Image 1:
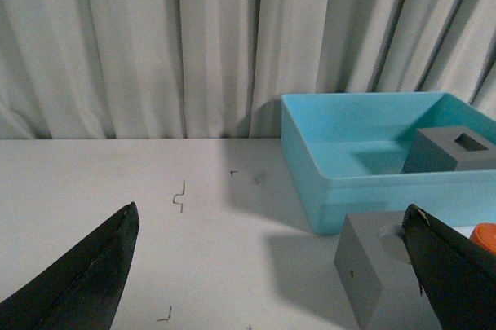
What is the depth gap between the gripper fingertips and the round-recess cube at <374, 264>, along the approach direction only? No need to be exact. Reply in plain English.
The approach-axis offset between the TCP and the round-recess cube at <374, 264> is 12 centimetres.
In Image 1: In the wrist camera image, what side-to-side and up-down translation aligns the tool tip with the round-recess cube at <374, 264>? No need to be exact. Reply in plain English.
Depth aside, aligning with the round-recess cube at <374, 264> needs a move of 12 centimetres right and 18 centimetres down.
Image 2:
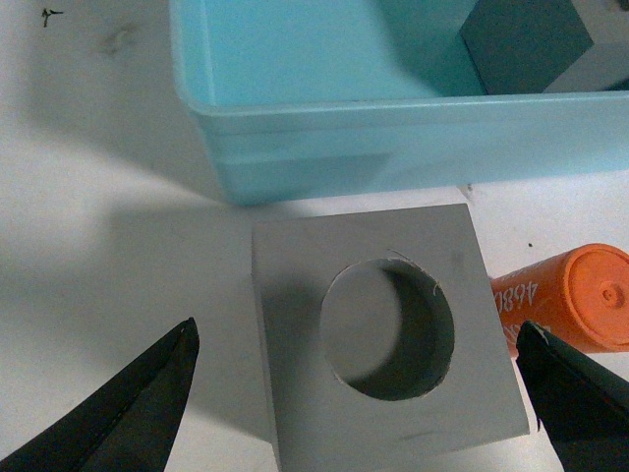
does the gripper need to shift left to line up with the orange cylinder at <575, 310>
No
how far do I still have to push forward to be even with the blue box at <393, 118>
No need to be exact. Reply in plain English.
The forward distance from the fingertips along the tool axis to the blue box at <393, 118> is 7 centimetres.
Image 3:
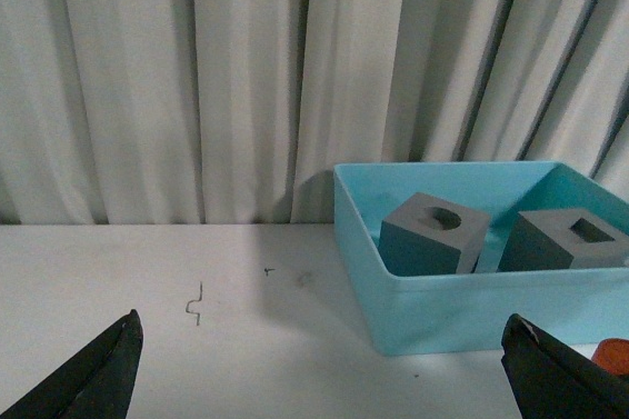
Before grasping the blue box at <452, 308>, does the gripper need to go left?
No
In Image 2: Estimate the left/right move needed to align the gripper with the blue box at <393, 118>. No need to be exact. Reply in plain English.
The side offset from the fingertips to the blue box at <393, 118> works out to 2 centimetres right.
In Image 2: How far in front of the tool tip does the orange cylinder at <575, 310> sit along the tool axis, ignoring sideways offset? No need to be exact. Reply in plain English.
The orange cylinder at <575, 310> lies ahead of the gripper tips, along the gripper axis, by 4 centimetres.
